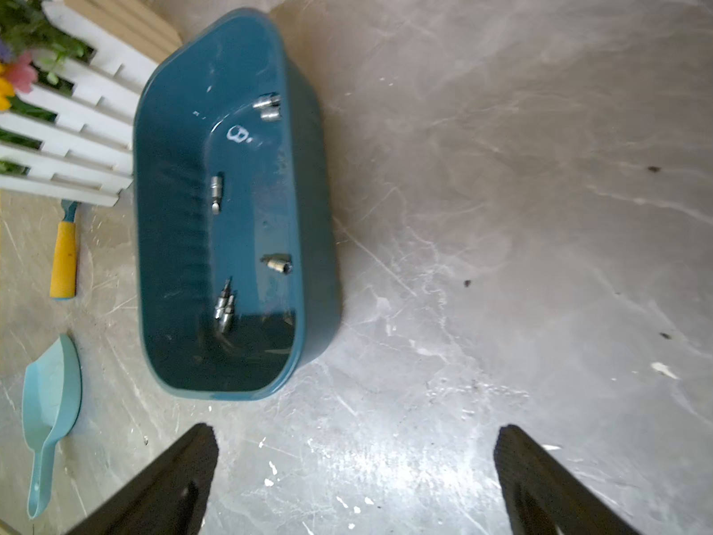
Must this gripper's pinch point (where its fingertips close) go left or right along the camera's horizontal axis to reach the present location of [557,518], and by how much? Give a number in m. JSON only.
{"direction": "right", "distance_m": 0.047}

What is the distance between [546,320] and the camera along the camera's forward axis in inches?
7.00

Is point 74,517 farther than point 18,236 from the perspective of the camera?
No

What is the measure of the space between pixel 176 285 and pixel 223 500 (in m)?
0.20

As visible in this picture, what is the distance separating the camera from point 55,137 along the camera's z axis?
0.29 m

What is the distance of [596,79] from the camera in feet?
0.56

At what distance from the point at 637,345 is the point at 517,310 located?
0.06 metres

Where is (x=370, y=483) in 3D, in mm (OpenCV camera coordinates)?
(10, 148, 221)

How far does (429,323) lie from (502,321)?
0.04 meters

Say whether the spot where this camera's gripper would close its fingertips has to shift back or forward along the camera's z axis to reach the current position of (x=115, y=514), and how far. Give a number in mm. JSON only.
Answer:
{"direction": "back", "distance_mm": 35}

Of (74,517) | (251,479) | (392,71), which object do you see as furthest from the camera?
(74,517)

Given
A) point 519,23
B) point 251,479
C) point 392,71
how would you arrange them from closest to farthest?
point 519,23, point 392,71, point 251,479

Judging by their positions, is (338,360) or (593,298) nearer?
(593,298)

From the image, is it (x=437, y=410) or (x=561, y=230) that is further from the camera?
(x=437, y=410)

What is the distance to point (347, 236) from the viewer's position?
9.32 inches

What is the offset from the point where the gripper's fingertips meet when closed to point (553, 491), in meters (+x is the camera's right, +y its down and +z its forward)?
(0.047, -0.003, -0.025)

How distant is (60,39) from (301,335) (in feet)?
0.95

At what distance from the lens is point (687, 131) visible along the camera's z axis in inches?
6.10

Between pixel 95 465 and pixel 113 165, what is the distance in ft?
1.19

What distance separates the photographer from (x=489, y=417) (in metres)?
0.19

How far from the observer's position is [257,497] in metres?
0.27

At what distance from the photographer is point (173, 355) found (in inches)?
9.73

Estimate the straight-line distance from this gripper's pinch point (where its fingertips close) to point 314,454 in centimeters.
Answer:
17.6

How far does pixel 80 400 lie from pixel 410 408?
0.47 m

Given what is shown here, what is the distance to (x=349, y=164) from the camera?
0.783 ft

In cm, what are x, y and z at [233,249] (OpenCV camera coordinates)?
(-11.7, -1.6, 28.5)

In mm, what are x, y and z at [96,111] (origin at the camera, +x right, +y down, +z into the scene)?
(-252, -141, 285)
